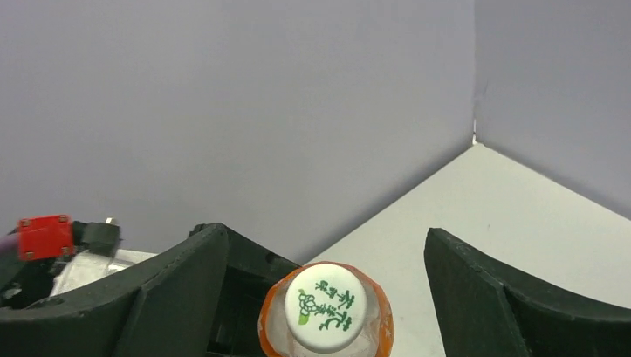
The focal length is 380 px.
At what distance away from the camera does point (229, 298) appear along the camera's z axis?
22.6 cm

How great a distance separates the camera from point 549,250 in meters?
0.685

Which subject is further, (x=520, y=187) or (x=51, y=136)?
(x=520, y=187)

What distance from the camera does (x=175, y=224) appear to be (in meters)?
0.616

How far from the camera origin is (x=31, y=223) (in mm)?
166

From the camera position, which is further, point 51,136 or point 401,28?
point 401,28

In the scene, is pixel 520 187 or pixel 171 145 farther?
pixel 520 187

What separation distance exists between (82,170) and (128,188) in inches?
2.46

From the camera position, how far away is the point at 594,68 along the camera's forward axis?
60.0 centimetres

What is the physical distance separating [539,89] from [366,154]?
0.356 metres

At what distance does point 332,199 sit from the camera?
780mm

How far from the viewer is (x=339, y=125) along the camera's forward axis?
0.698 meters

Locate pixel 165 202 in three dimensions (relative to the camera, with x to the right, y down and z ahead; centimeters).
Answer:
(-22.9, 3.8, 58.8)

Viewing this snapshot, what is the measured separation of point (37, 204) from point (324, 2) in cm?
48.0

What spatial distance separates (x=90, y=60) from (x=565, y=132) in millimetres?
794

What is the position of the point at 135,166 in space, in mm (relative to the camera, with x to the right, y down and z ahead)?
(-250, -17, 539)

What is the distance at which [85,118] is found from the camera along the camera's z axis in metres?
0.480
